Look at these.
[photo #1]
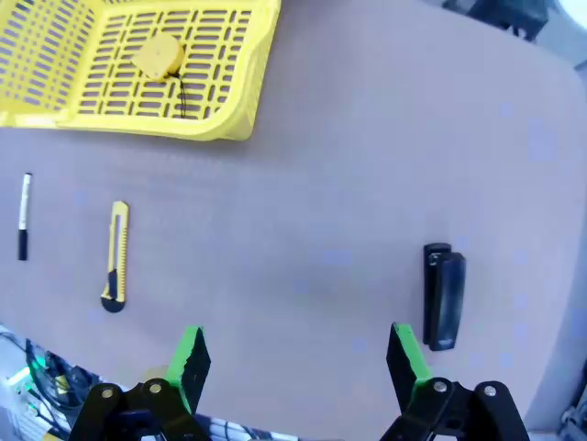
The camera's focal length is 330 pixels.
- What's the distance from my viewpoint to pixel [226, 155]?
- About 37.3 centimeters.
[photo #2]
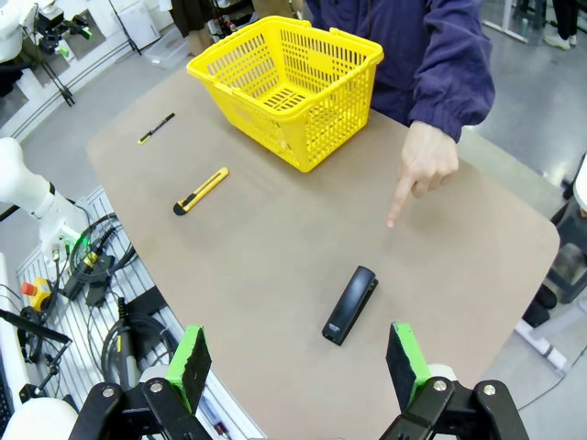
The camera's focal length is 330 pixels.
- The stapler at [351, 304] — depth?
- About 45.9 centimeters.
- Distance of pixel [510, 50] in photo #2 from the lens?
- About 219.7 centimeters.
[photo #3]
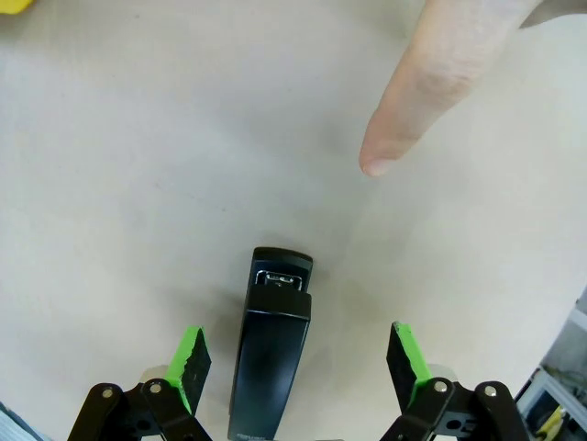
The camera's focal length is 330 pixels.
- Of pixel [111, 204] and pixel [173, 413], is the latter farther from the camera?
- No.
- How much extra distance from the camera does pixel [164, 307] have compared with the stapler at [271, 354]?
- About 5.0 centimeters.
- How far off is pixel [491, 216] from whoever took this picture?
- About 18.0 centimeters.
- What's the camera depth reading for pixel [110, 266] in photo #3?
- About 18.2 centimeters.
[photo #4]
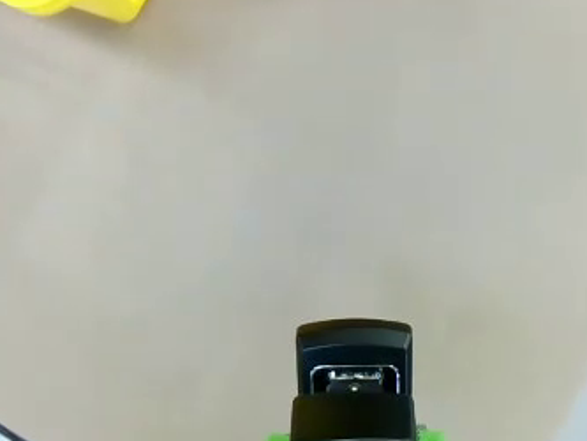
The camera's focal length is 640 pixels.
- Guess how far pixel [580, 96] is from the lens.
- About 48.2 centimeters.
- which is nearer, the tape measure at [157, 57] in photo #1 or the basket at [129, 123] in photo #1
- The basket.
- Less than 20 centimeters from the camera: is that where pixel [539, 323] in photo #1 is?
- No.
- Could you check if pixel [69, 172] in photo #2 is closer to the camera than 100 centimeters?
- No.
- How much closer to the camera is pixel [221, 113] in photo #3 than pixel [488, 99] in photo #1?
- 18.3 centimeters.
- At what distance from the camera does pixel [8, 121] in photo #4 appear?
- About 50.6 centimeters.
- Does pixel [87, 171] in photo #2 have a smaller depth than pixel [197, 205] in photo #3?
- No.
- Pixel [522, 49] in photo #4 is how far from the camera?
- About 48.2 centimeters.
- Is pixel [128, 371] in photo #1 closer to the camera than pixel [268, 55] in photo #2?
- Yes.
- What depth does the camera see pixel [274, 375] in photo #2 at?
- About 47.0 centimeters.
